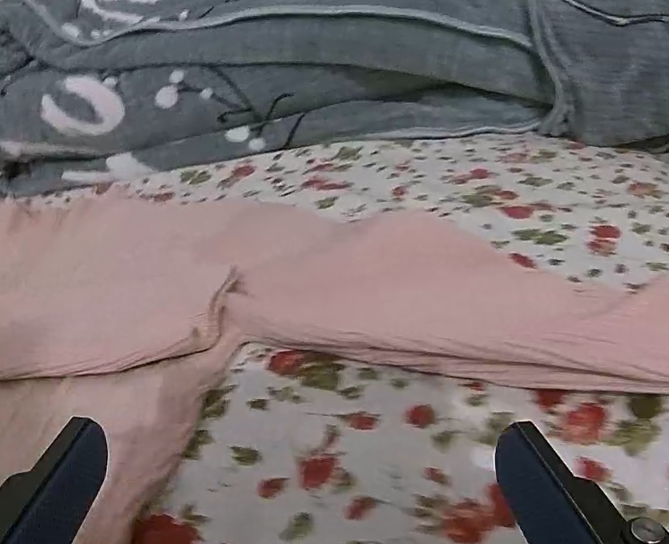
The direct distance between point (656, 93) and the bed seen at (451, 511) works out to 41.7 centimetres.
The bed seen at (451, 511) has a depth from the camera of 13.1 centimetres.
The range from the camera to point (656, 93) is 35.9 centimetres.
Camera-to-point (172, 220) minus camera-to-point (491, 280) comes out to 12.0 centimetres.
